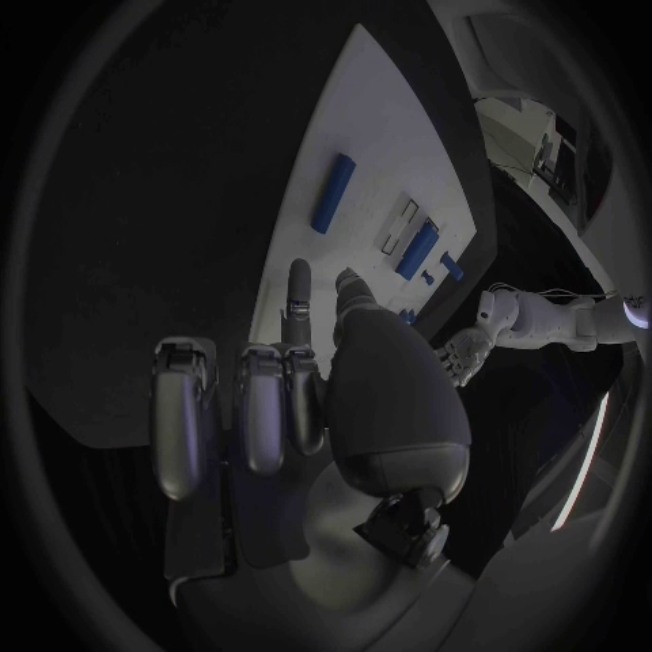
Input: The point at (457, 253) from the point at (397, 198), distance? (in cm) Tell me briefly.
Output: Best guess: 24.2 centimetres.
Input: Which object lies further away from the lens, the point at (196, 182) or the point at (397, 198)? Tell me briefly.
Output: the point at (397, 198)
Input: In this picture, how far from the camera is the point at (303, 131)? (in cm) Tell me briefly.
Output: 9.8 centimetres, roughly.
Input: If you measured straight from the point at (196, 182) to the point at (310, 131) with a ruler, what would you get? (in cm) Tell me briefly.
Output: Roughly 8.2 centimetres in a straight line.
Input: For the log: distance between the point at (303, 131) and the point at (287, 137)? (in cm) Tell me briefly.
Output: They're about 1.2 centimetres apart.
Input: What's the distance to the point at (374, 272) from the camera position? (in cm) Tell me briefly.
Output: I'd say 22.9 centimetres.
